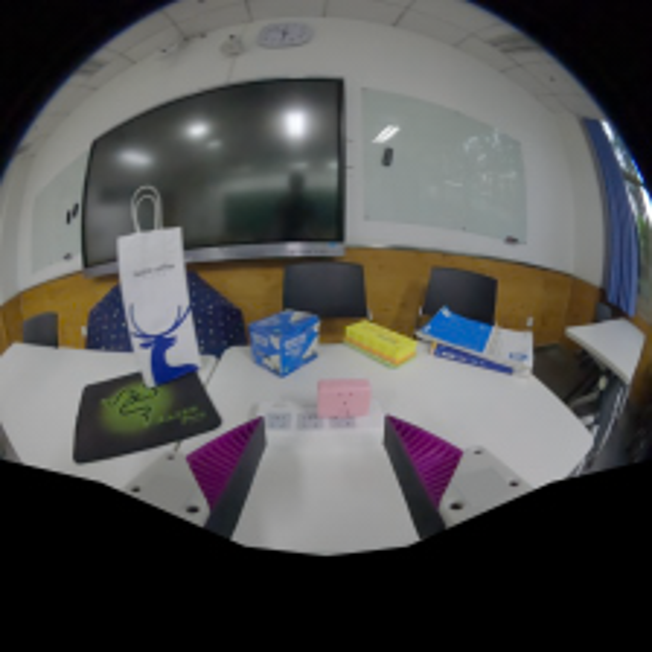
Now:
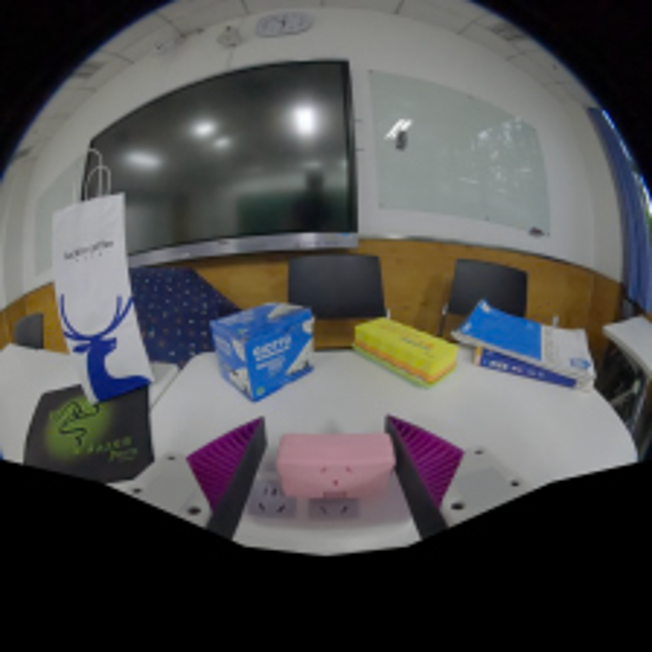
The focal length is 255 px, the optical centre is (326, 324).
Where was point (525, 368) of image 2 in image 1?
[469, 358]
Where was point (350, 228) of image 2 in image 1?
[338, 237]
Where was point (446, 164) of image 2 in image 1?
[428, 179]
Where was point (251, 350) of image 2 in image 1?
[283, 343]
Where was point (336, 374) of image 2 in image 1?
[333, 359]
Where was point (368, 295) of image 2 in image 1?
[352, 299]
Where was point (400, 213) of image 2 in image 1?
[383, 225]
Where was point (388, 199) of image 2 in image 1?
[373, 212]
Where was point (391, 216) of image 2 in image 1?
[375, 228]
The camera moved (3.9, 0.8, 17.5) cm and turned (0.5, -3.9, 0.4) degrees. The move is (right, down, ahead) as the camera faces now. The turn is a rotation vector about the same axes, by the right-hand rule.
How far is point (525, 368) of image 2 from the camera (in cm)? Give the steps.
In image 1: (469, 358)
Lens distortion: too large to triangulate
Estimated depth ≈ 30.8 cm
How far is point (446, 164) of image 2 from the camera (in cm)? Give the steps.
In image 1: (428, 179)
Lens distortion: too large to triangulate
Estimated depth ≈ 113.8 cm
